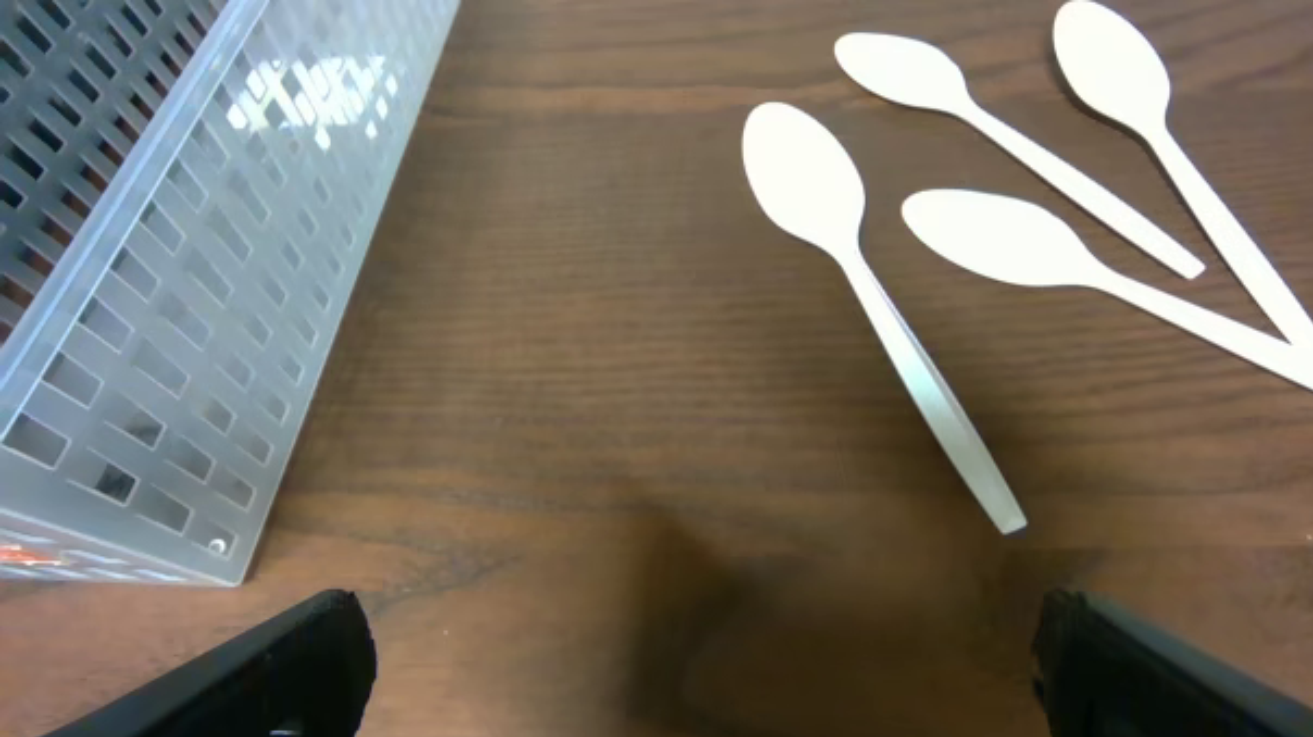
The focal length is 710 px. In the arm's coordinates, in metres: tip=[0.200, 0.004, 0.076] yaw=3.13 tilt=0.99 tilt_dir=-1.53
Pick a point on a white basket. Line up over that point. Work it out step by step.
White basket: at (209, 116)
Where the gripper would land: (714, 726)
Offset right in the image ≈ -0.123 m
Offset up in the image ≈ 0.130 m
Image right, in the arm's axes = (cos(yaw), sin(yaw)) = (cos(3.13), sin(3.13)) = (-1.000, 0.012)
Image up, in the arm's axes = (-sin(yaw), cos(yaw)) = (-0.012, -1.000)
Move = offset right * image right + offset up * image up = -0.123 * (-1.000, 0.012) + 0.130 * (-0.012, -1.000) = (0.121, -0.131) m
Goal = tip + move = (0.200, 0.004) + (0.121, -0.131) = (0.321, -0.127) m
Distance to move = sqrt(0.121^2 + (-0.131)^2) = 0.178 m
Lined up already (within 0.02 m)? 0.178 >= 0.02, so no
